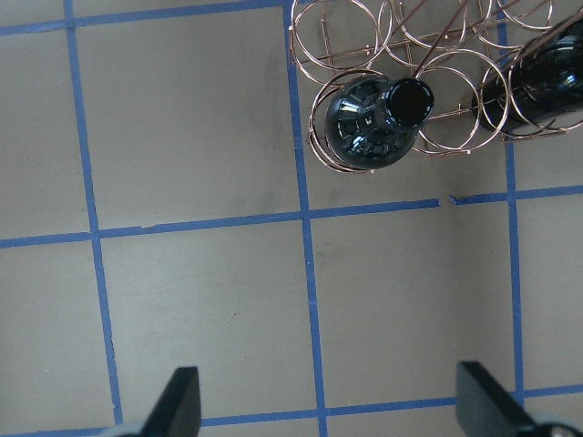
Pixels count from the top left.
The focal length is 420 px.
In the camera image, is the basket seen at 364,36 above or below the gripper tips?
Above
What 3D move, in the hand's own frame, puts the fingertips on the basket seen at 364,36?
Right: 6.7 cm, up: 23.2 cm, forward: 33.3 cm
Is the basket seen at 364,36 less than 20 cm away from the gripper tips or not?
No
